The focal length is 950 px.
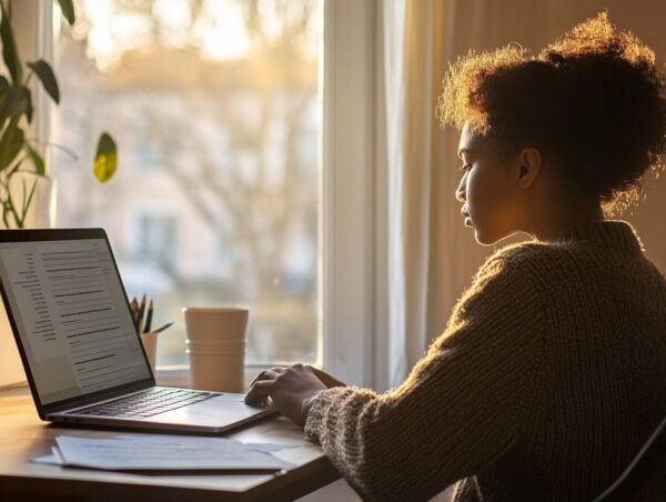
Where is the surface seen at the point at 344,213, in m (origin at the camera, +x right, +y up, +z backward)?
(0.03, 0.08, -2.09)

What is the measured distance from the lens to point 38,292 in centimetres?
138

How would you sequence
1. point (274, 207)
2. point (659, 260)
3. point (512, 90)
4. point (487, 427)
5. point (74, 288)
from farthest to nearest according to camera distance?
point (274, 207) → point (659, 260) → point (74, 288) → point (512, 90) → point (487, 427)

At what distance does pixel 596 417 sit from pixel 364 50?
4.12ft

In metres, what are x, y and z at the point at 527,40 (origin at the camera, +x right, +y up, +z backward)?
(0.37, 0.40, -1.82)

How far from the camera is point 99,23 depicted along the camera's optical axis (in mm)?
2109

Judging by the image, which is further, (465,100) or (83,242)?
(83,242)

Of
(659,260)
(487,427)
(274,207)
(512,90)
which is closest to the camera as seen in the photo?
(487,427)

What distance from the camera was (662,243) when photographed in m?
1.80

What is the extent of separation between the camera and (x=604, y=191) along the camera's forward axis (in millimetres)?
1147

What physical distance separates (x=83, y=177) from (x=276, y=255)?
0.47 m

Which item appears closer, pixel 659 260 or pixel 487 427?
pixel 487 427

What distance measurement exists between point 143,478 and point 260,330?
119cm

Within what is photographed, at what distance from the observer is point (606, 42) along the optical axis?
1182 mm

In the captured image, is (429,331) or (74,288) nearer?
(74,288)

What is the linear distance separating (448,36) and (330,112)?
35 centimetres

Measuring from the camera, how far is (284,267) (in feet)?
6.98

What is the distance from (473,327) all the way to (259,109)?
1.22 m

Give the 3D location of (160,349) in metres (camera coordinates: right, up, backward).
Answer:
(-0.39, -0.22, -2.14)

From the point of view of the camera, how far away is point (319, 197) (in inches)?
83.7

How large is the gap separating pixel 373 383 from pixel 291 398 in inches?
32.5

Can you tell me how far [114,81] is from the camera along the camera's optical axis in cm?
212

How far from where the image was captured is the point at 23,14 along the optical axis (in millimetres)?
2070
